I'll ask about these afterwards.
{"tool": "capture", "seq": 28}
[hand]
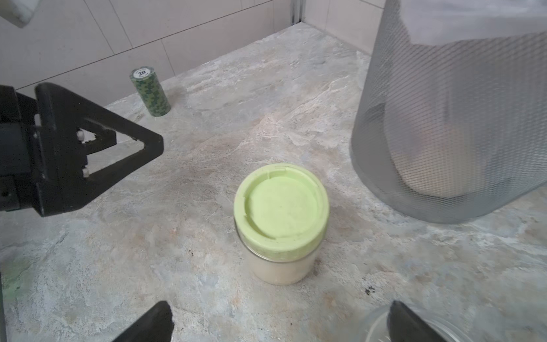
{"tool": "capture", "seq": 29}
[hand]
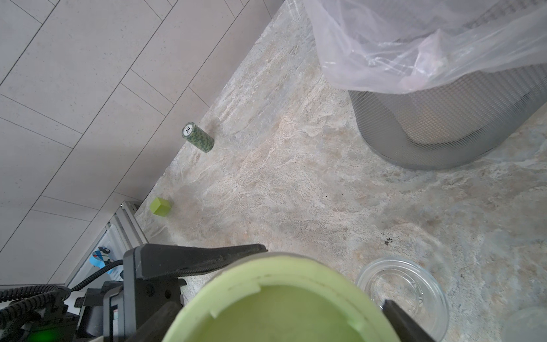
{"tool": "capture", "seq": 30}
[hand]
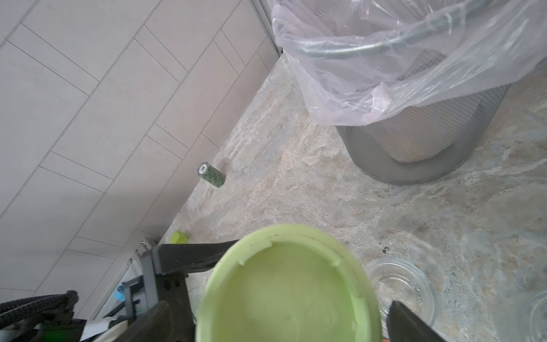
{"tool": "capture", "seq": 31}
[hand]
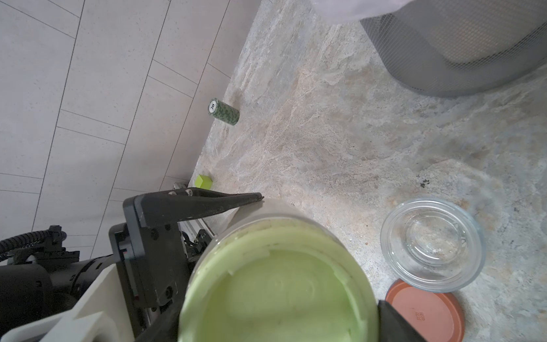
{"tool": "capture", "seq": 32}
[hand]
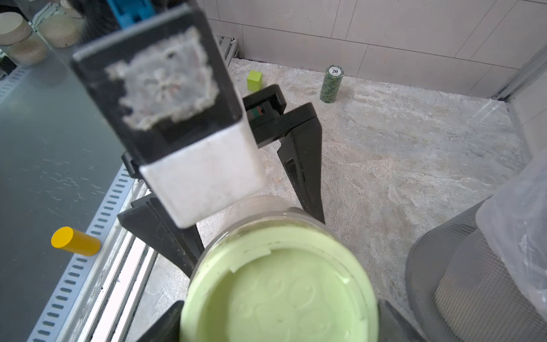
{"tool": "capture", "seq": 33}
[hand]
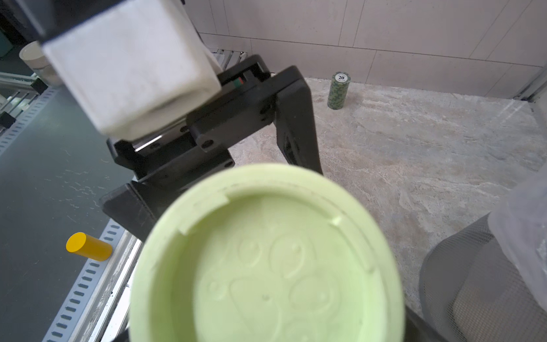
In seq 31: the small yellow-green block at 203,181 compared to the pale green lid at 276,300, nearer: pale green lid
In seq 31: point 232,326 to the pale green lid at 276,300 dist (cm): 2
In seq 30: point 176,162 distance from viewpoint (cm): 69
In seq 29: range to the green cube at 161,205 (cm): 53
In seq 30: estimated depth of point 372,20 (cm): 32
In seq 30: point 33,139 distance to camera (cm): 48
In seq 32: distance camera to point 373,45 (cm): 60
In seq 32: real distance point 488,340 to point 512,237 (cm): 18
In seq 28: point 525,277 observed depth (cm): 24
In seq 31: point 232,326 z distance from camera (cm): 9
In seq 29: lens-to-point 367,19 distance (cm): 15
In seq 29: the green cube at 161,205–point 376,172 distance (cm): 47
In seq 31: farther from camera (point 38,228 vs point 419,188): point 38,228
